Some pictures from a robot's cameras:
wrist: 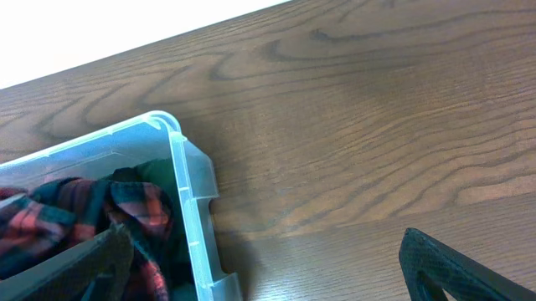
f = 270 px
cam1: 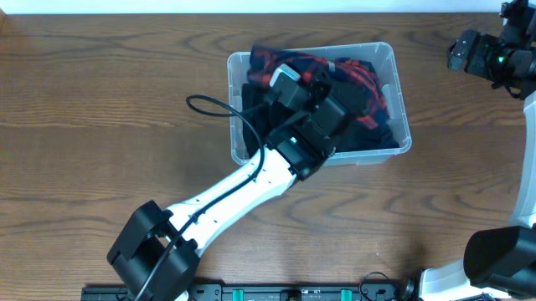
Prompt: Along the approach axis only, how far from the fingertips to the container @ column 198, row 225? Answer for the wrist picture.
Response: Close to 14 cm.

